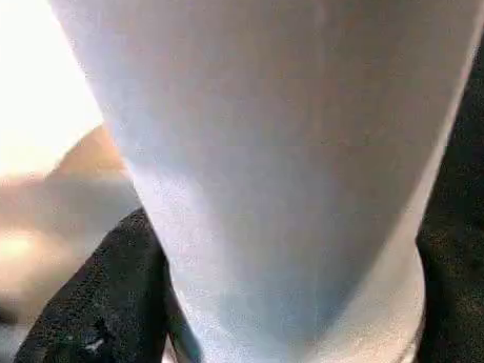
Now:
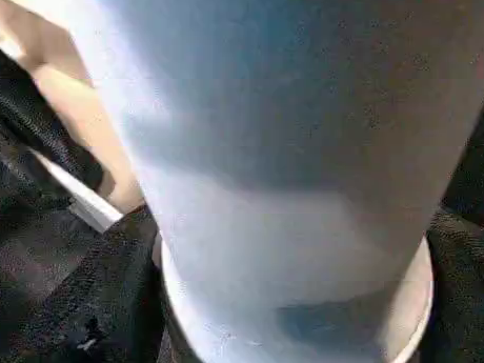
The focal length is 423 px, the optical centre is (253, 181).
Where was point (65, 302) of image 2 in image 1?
on the gripper
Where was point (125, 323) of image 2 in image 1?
on the gripper
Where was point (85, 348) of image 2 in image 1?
on the gripper
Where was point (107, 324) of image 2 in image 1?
on the gripper
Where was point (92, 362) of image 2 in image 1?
on the gripper
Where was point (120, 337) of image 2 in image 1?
on the gripper
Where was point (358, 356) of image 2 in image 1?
moved
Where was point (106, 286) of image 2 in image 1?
on the gripper
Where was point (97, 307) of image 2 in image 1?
on the gripper
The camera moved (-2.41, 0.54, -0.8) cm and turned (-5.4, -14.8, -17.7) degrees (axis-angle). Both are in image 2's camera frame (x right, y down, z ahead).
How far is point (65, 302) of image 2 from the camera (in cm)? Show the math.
In image 1: it moves with the camera, so can't triangulate
Estimated depth ≈ 6.9 cm
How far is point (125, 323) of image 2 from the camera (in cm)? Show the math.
In image 1: it moves with the camera, so can't triangulate
Estimated depth ≈ 6.8 cm
